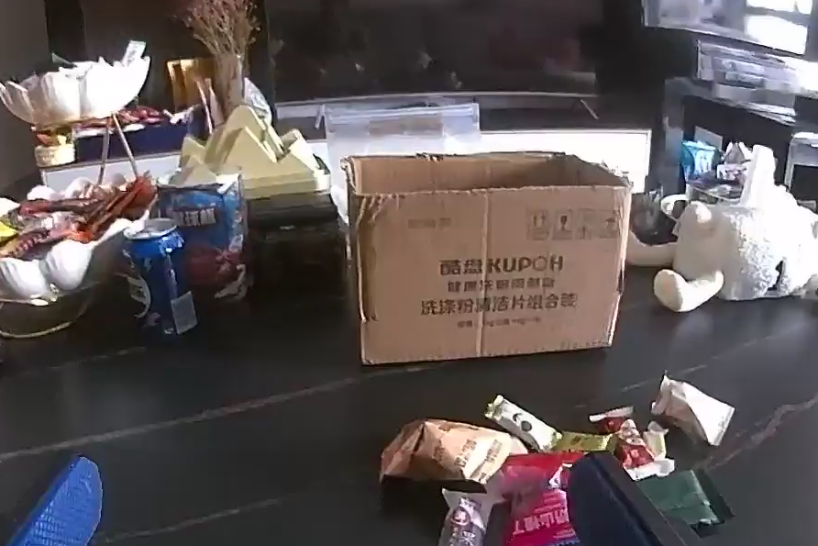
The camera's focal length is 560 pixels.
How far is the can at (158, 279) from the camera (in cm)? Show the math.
True size ≈ 5.5 cm
Endpoints: (129, 285), (185, 275)
Size in the image = √((185 - 129)² + (285 - 275)²) = 57 px
Depth = focal length × true size / size in the image = 560 × 5.5 / 57 = 54.0 cm
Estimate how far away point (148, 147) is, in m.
1.564
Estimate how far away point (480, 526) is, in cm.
30.5
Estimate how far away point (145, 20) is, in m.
1.719
